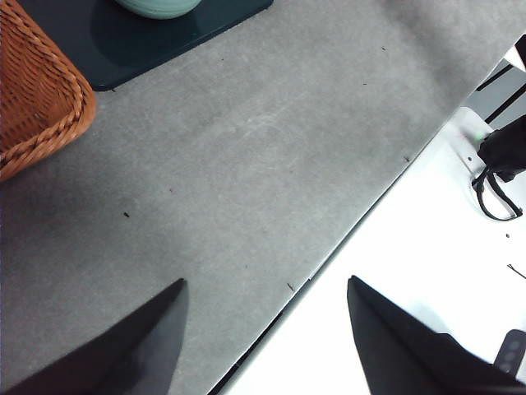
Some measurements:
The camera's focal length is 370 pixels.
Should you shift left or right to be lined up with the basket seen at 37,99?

left

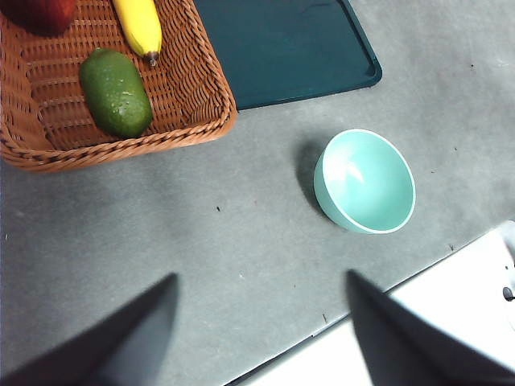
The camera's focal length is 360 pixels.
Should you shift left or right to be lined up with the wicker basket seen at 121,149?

left

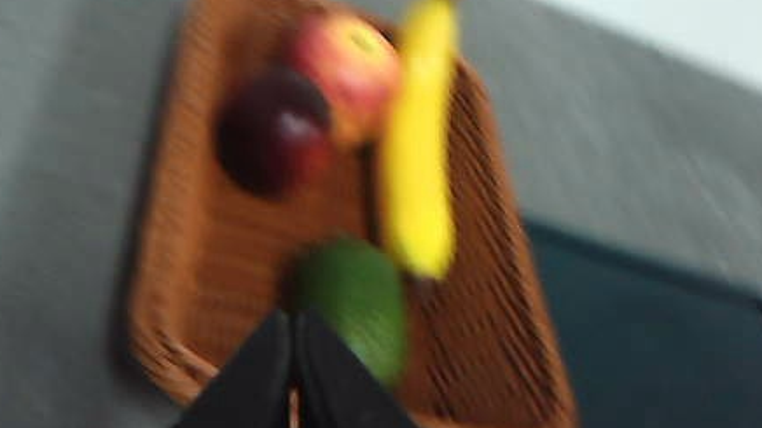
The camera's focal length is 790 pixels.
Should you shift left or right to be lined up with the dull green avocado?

right

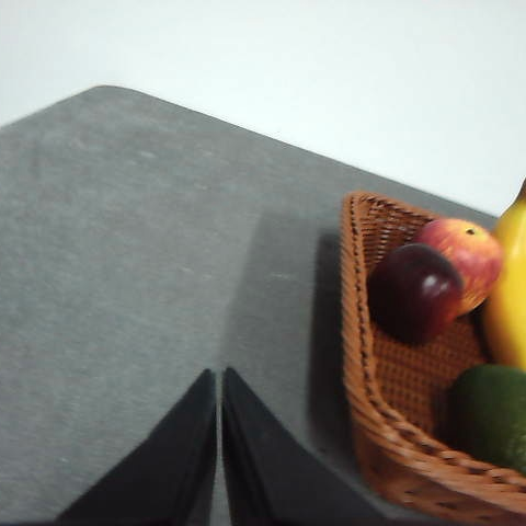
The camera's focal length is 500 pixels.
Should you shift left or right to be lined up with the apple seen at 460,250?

right

